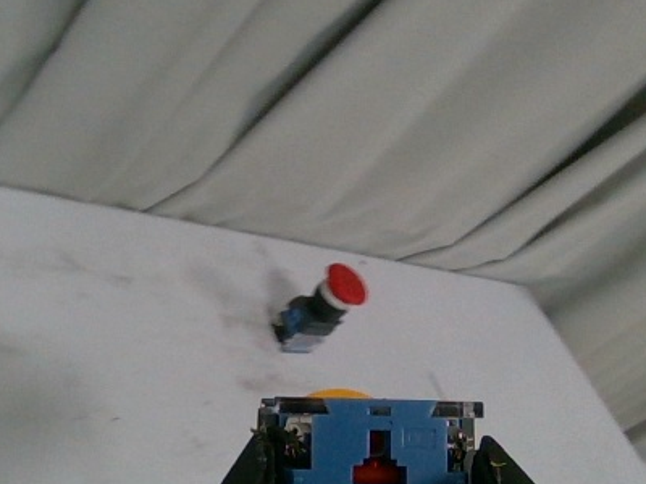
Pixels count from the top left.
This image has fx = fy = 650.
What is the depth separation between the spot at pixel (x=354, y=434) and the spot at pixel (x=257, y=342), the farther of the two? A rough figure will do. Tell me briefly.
Roughly 389 mm.
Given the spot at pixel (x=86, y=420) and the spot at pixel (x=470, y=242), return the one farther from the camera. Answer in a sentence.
The spot at pixel (x=470, y=242) is further.
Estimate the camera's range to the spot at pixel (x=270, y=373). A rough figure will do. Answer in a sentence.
It's 469 mm away.
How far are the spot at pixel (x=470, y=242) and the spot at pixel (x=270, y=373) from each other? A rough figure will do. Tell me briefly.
Estimated: 335 mm.
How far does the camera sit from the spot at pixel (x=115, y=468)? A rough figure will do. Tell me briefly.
About 335 mm.
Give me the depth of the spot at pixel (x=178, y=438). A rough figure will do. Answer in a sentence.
I'd say 376 mm.
